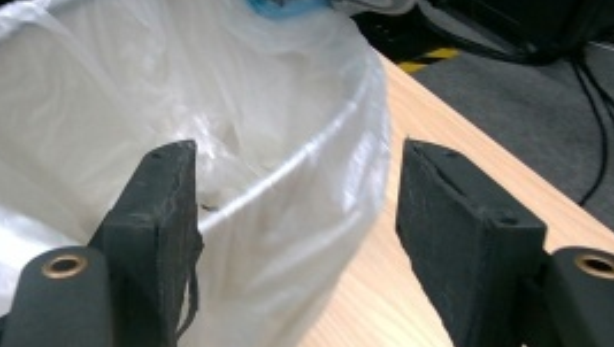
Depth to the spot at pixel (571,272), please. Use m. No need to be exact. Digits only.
0.07
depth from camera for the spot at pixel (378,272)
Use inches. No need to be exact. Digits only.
18
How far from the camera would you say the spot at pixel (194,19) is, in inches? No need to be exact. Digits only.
13
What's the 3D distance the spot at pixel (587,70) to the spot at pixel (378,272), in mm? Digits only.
1647
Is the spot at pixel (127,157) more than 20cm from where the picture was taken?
yep
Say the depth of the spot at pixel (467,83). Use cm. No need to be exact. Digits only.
167
